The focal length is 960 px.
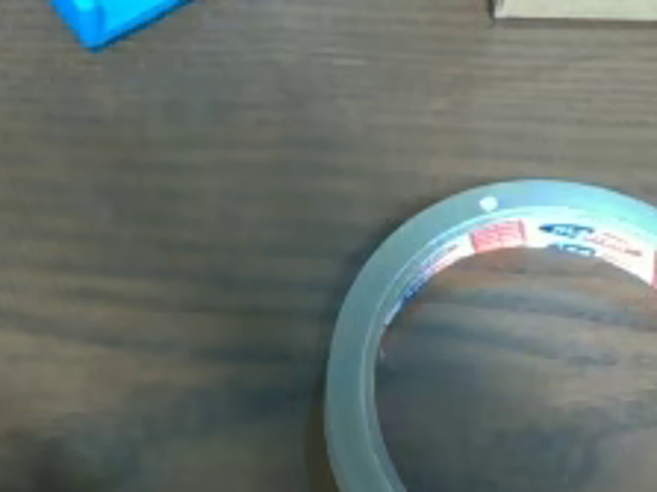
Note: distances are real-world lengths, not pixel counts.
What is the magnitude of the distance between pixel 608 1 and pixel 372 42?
56 millimetres

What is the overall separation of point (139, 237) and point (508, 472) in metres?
0.092

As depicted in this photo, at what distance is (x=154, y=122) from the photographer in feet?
0.736

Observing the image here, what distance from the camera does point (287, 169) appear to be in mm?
221

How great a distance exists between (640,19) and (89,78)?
134 millimetres

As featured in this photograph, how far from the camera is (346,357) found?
188mm

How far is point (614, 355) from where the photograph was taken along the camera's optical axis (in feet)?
0.674

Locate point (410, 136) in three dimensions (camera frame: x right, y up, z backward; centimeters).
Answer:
(1.8, 2.5, -22.7)

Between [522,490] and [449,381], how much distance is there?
0.025 m

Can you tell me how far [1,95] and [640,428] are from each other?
16.0cm

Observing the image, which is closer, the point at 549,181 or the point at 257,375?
the point at 257,375

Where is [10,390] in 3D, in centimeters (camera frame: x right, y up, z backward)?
(-6.6, -3.0, -19.2)

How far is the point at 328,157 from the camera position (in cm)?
22.3

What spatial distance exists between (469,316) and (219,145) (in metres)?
0.069

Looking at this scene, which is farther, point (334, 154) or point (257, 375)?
point (334, 154)

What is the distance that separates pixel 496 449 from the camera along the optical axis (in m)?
0.194

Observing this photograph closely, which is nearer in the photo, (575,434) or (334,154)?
(575,434)

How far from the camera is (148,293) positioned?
8.04 inches

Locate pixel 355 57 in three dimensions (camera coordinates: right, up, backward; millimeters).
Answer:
(5, 45, -236)

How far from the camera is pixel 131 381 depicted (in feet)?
0.639

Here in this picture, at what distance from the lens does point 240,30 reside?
0.238 m
